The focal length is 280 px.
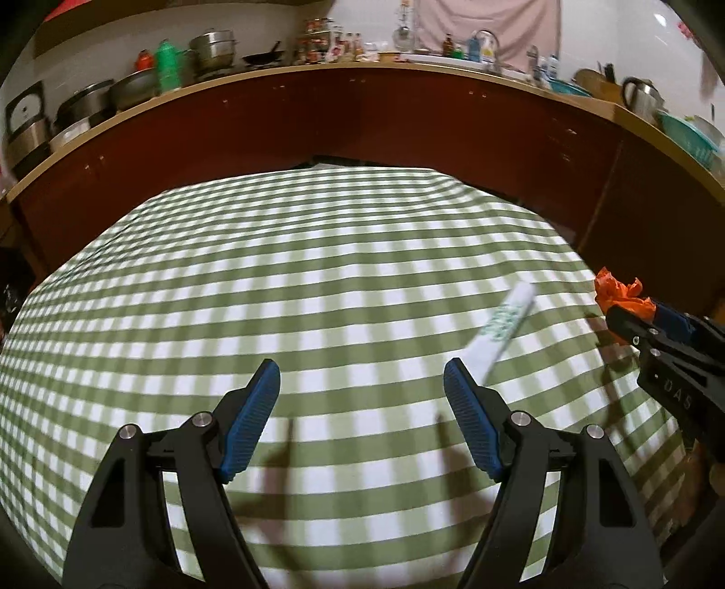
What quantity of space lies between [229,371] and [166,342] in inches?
2.53

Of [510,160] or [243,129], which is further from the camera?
[510,160]

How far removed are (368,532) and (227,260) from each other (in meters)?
0.231

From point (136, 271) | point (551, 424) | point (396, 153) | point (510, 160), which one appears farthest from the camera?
point (396, 153)

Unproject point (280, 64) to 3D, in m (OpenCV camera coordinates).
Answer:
(-0.558, -1.539, 1.352)

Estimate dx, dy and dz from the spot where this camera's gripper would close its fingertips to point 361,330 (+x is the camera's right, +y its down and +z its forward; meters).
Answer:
(-0.001, -0.011, 0.046)

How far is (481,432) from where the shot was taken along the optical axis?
0.074 meters

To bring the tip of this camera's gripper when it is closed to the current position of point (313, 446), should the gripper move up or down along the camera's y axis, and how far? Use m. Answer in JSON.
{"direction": "down", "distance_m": 0.044}

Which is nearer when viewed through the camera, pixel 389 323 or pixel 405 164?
pixel 389 323

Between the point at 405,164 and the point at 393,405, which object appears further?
the point at 405,164

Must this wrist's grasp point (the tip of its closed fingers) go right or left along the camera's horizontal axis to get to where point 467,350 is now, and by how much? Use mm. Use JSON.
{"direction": "right", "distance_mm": 64}

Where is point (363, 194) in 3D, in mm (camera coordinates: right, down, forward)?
(0, -126, 340)

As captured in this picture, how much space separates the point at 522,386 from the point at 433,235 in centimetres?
15.4

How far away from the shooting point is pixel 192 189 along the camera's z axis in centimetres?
39.2

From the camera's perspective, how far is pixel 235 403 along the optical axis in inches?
3.22

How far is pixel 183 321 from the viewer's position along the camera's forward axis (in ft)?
0.595

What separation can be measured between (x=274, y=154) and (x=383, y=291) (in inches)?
62.51

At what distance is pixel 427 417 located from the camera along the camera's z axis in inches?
5.36

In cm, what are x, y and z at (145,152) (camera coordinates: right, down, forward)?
(-87.7, -56.5, 75.6)

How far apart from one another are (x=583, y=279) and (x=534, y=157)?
1.499 meters

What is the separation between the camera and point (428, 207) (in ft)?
0.978

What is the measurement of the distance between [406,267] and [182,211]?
33.6 centimetres

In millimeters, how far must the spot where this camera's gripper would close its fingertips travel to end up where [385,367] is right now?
32

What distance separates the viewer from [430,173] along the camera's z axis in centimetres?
39.5

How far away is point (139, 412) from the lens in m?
0.127

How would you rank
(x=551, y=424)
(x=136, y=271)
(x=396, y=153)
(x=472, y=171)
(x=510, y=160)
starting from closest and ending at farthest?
(x=551, y=424)
(x=136, y=271)
(x=510, y=160)
(x=472, y=171)
(x=396, y=153)

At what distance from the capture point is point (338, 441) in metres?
0.128
